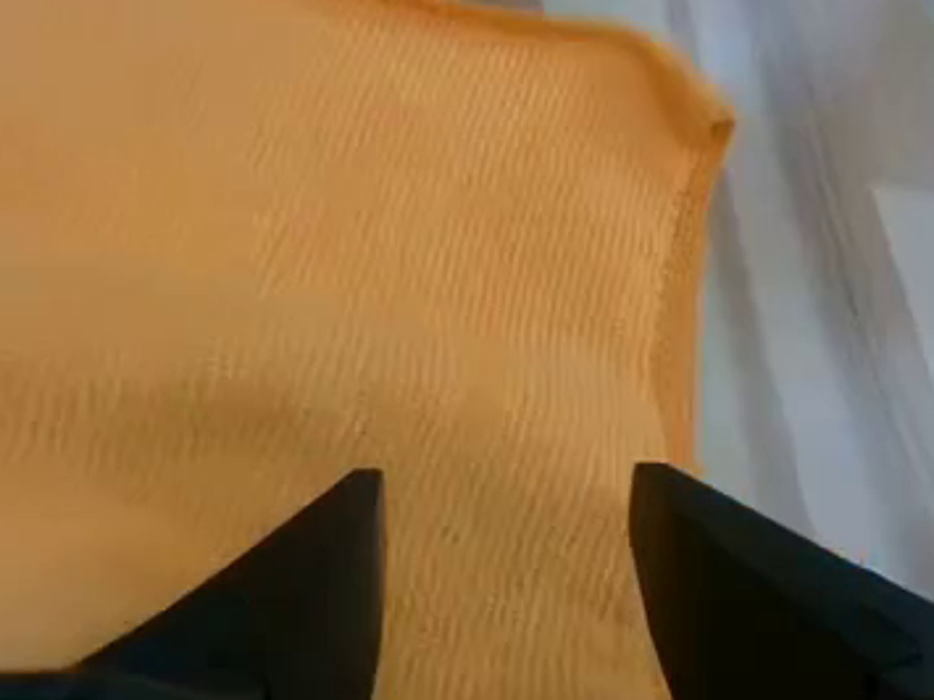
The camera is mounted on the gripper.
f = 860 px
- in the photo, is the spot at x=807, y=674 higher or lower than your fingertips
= lower
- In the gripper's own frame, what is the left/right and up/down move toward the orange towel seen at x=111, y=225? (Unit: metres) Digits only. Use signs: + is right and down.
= [-0.063, -0.027]
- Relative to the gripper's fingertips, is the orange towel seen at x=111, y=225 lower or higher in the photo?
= higher
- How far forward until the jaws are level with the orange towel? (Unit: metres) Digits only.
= 0.046
